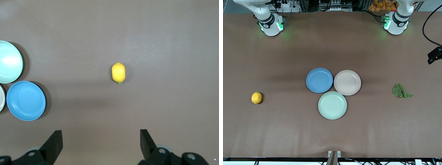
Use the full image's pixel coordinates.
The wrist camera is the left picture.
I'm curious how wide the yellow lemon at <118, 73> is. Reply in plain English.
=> I'd estimate 5.8 cm.
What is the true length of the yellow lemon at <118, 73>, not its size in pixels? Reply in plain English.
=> I'd say 9.1 cm.
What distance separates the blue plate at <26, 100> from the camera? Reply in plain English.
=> Roughly 64.8 cm from the viewpoint.
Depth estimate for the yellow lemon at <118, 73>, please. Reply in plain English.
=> Maybe 55.0 cm.
